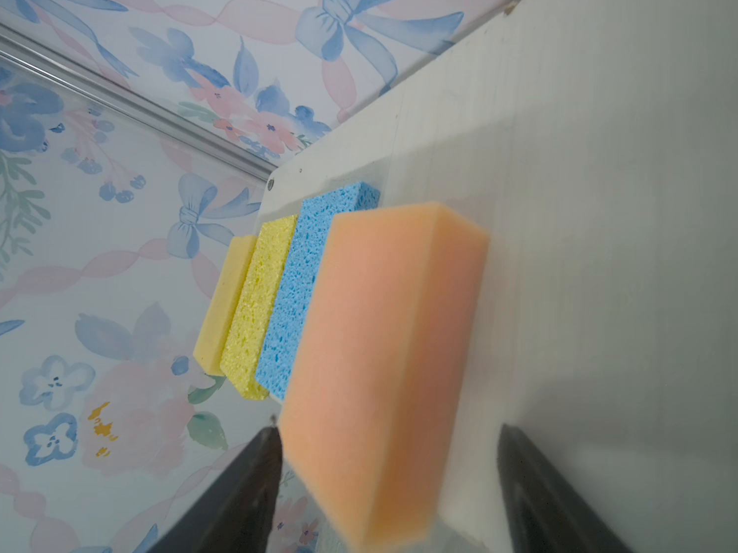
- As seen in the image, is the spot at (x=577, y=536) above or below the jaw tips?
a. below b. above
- a
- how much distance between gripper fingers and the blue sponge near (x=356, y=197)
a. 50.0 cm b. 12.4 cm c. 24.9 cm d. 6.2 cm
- b
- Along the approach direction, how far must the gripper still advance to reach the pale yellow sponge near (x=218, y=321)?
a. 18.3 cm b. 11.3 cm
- a
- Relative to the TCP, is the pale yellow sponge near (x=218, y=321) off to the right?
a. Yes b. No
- b
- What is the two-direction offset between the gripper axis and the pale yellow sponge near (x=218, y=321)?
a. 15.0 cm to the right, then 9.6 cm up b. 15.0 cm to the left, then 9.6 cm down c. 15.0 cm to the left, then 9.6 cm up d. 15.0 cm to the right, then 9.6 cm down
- b
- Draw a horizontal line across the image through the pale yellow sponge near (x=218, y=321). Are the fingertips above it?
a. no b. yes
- a
